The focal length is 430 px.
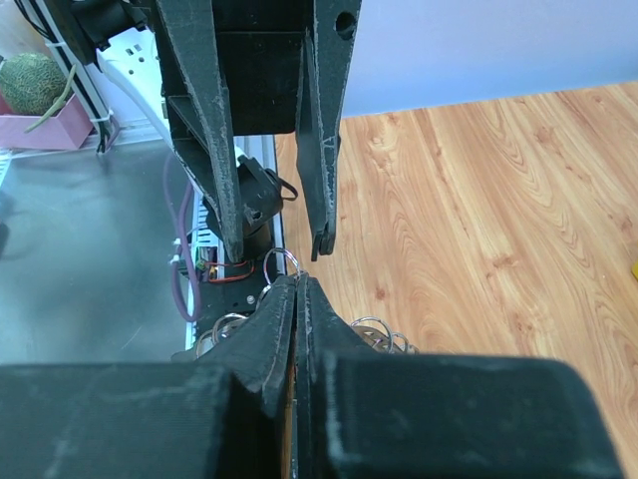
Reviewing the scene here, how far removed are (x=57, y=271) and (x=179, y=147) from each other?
509mm

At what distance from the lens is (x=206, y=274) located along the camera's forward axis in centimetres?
56.7

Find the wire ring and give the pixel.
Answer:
(281, 260)

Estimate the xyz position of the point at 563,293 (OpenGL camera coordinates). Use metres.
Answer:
(0.300, -0.067, -0.540)

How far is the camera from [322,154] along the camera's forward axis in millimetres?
151

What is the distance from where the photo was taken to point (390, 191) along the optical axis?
2.118ft

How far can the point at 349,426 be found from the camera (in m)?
0.032

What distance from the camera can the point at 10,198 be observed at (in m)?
0.670

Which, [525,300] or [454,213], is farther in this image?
[454,213]

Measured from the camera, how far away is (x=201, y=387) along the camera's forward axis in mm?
33

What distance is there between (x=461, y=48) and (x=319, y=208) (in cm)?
69.0

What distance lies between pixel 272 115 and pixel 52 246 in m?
0.558

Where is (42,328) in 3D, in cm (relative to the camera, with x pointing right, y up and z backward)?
(-35.9, -11.6, -53.3)

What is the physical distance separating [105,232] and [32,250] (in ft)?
0.356

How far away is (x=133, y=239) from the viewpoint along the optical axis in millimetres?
611

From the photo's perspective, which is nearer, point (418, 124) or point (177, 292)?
point (177, 292)

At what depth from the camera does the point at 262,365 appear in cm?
7.5

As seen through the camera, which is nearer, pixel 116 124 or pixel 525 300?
pixel 525 300
